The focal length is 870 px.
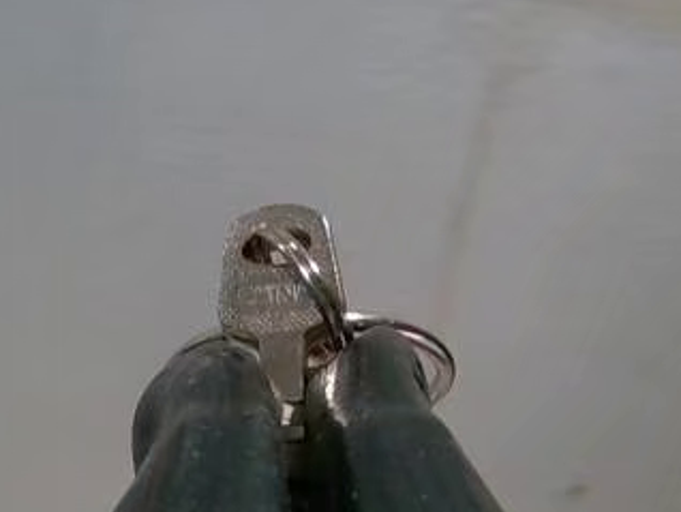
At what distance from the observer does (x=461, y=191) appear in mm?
578

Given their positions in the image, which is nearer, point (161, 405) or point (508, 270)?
point (161, 405)

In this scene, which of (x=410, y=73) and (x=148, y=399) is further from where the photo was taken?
(x=410, y=73)

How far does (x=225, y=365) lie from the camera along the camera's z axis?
0.085 metres

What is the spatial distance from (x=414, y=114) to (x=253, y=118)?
10.0 cm

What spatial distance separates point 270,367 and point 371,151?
1.590ft

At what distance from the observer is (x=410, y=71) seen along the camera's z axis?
0.550m

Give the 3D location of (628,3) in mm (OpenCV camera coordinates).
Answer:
(159, -140, 531)

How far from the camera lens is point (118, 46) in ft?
1.800

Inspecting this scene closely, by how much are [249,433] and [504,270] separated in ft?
1.762

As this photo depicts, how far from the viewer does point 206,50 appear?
0.548 meters

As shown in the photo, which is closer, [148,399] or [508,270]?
[148,399]

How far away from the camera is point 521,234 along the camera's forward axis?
588 millimetres

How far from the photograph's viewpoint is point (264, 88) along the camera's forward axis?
556 millimetres

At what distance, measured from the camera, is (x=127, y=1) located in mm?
537

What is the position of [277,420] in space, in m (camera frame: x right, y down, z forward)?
(-0.006, 0.015, 0.079)

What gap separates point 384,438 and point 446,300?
539 millimetres

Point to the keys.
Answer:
(283,292)
